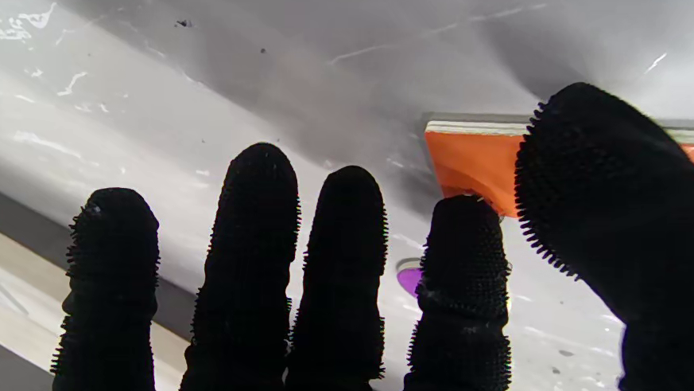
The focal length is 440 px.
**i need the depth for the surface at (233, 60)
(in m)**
Its depth is about 0.108m.

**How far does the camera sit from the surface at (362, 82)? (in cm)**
Roughly 9.8cm from the viewpoint.

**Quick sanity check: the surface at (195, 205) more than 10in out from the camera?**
No.

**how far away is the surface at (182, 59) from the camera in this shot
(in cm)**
Estimated at 11.6cm.

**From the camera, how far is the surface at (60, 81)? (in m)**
The camera is 0.158m from the surface at (60, 81).

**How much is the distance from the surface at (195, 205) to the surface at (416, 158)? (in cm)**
~14.2cm

